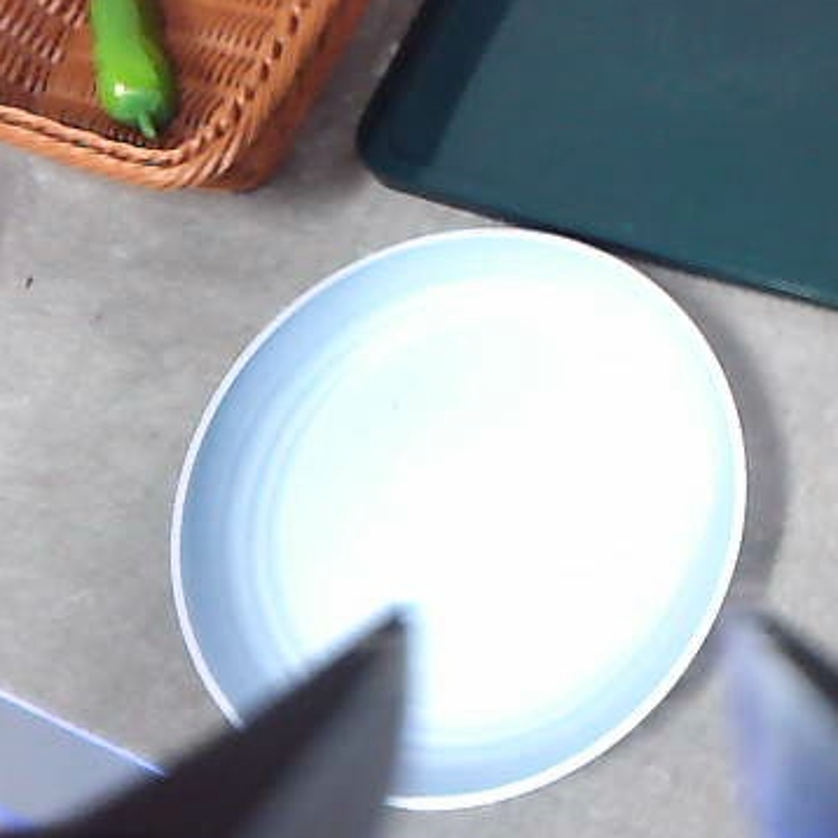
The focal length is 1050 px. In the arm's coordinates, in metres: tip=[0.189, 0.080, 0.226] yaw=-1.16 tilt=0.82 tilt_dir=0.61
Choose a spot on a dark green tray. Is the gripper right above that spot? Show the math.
Dark green tray: at (745, 90)
Where the gripper would land: (720, 819)
Gap right in the image ≈ 0.024 m
Gap up in the image ≈ 0.258 m
Image right, in the arm's axes = (cos(yaw), sin(yaw)) = (cos(-1.16), sin(-1.16)) = (0.399, -0.917)
Image up, in the arm's axes = (-sin(yaw), cos(yaw)) = (0.917, 0.399)
Move = gap right · image right + gap up · image up = 0.024 · (0.399, -0.917) + 0.258 · (0.917, 0.399) = (0.246, 0.081) m
Target = tip + move = (0.189, 0.080) + (0.246, 0.081) = (0.435, 0.161) m
Distance to move = √(0.246² + 0.081²) = 0.259 m
Lined up (within 0.02 m)? 0.259 ≥ 0.02, so no
